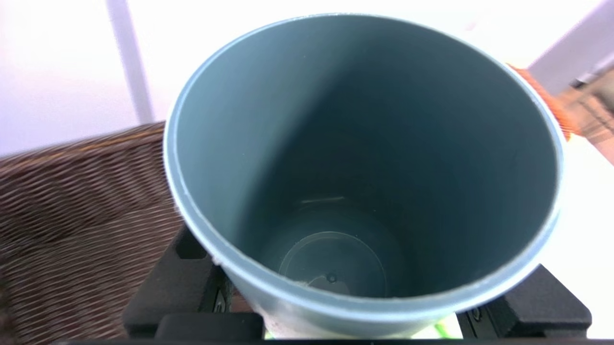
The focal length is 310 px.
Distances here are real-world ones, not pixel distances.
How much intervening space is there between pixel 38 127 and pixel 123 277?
15.5 centimetres

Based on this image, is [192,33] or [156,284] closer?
[156,284]

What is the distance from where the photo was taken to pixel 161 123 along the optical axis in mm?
276

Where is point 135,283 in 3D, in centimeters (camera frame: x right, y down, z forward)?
(-16.6, 10.6, 29.8)

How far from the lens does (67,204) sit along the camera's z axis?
10.91 inches

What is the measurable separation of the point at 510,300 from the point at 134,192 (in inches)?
12.83

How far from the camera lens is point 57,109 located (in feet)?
0.72

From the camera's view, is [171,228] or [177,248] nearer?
[177,248]

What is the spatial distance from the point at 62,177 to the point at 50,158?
2.2 centimetres

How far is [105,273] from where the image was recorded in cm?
29.5

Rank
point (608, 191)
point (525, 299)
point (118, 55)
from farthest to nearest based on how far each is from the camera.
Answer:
point (608, 191) > point (118, 55) > point (525, 299)

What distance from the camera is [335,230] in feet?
0.50

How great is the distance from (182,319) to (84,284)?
292 millimetres

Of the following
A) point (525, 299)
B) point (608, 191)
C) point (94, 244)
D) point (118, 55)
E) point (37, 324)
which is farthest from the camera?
point (608, 191)

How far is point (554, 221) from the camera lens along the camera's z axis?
0.189 ft

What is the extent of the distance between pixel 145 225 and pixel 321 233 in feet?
0.82

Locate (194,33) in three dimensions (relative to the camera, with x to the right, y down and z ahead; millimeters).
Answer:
(-81, -102, 222)

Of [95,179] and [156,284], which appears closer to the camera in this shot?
[156,284]

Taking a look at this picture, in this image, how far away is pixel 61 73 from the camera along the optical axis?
198 millimetres

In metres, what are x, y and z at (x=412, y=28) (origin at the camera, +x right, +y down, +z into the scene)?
(0.030, -0.042, 0.088)

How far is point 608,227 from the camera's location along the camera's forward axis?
0.54 m

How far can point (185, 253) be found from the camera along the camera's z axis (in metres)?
0.09

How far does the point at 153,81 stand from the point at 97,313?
0.704ft
